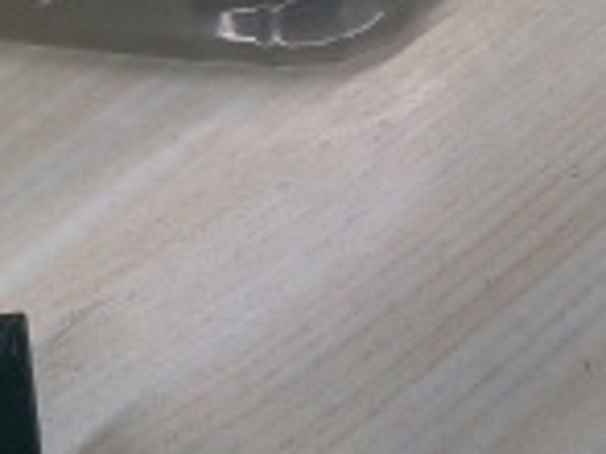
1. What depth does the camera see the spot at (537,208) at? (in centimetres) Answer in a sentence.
Along the camera's viewing axis, the spot at (537,208) is 11.9 centimetres out.
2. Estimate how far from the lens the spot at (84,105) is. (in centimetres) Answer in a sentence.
Measured from the camera, the spot at (84,105) is 13.1 centimetres away.
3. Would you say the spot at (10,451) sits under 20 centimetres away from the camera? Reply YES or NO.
YES
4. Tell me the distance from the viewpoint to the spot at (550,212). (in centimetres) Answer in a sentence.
Along the camera's viewing axis, the spot at (550,212) is 11.9 centimetres out.
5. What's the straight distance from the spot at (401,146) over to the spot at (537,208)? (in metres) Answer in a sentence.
Taking depth into account, the spot at (401,146) and the spot at (537,208) are 0.021 metres apart.
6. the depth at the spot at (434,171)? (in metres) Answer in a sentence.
The camera is separated from the spot at (434,171) by 0.123 metres.
